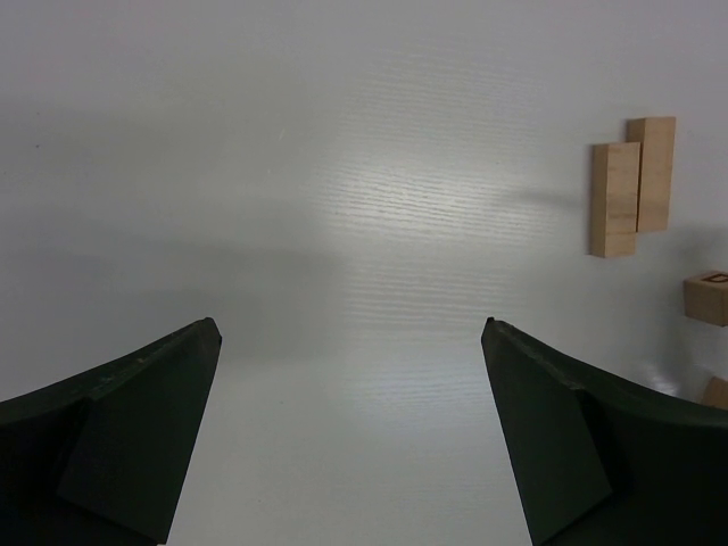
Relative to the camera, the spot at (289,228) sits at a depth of 0.260 m.
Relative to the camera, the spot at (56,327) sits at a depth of 0.242 m.
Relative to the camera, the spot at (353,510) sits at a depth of 0.304 m.
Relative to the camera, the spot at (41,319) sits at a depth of 0.240 m.
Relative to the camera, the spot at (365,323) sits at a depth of 0.281 m.
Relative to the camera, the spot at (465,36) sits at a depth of 0.263 m.
